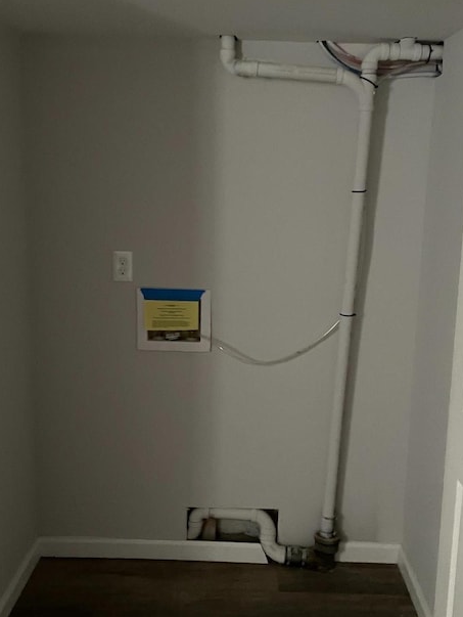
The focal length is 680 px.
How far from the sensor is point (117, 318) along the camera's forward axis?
2.68m

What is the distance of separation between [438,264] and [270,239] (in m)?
0.63

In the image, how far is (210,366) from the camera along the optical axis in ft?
8.86

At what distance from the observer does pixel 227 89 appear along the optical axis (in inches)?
98.9

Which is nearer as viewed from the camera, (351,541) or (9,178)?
(9,178)

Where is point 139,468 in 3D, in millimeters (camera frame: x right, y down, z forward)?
(-376, 651, 2798)

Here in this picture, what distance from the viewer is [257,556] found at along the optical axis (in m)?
2.83

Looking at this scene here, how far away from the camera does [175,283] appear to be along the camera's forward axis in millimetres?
2643

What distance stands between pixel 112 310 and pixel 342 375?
0.93 meters

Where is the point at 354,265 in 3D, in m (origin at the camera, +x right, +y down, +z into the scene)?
(0.46, -0.16, 2.54)

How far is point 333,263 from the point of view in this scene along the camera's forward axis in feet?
8.59

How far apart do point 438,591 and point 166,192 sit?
1.63 meters

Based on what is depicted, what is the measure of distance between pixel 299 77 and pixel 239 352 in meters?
1.05

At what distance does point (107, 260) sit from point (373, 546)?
1601mm

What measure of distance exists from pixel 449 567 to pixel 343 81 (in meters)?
1.63

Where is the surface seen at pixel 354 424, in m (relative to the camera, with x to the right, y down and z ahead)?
(0.49, 0.46, 2.74)

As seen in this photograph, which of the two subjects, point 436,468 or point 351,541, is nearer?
point 436,468

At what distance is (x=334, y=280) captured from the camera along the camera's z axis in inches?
104

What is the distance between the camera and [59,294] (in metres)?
2.67

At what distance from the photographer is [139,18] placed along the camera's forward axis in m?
2.12
